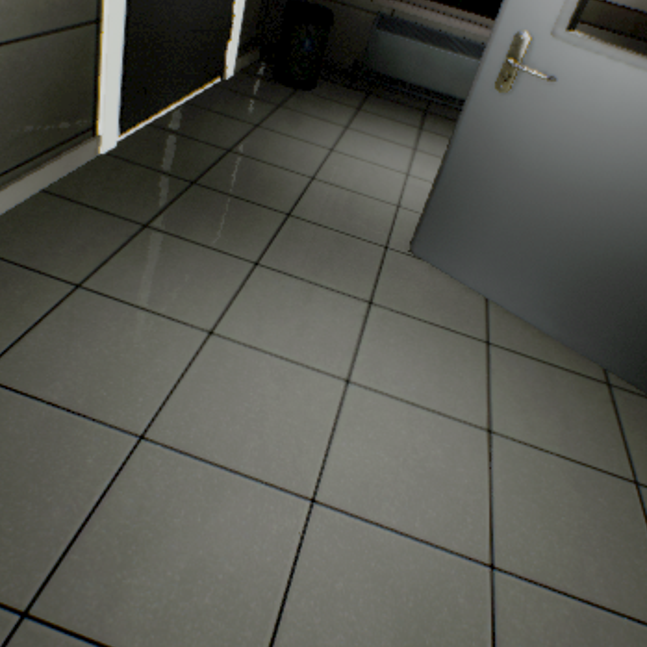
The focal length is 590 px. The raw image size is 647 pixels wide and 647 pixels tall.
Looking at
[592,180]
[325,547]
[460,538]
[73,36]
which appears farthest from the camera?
[73,36]

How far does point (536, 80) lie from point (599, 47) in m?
0.24

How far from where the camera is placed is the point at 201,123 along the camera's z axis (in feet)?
11.4

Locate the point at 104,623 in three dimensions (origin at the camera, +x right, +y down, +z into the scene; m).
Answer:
(-0.46, 0.62, 1.29)

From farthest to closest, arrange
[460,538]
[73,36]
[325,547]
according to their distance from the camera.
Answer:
[73,36], [460,538], [325,547]

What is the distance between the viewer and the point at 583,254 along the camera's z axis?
2310 millimetres

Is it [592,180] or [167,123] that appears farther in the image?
[167,123]

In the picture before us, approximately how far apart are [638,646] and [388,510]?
2.24 ft

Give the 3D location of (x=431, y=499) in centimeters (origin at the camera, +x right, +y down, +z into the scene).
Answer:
(31, 49, 176)

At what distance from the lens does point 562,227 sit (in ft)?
7.60

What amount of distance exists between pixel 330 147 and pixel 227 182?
0.99 m

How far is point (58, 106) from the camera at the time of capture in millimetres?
2415

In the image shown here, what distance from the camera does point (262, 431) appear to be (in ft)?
5.87

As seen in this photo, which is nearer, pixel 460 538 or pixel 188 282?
pixel 460 538

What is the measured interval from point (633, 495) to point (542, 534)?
428mm

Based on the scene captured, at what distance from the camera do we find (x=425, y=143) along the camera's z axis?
419 centimetres

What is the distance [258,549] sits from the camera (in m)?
1.51

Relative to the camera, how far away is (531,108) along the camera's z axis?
2.21 m

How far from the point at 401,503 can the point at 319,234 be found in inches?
56.4

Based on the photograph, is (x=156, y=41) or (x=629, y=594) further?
(x=156, y=41)

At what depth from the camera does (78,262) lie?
7.15 ft

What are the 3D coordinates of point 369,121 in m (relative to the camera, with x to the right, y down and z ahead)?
(0.34, -1.51, 4.28)

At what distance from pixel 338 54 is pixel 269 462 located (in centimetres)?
400
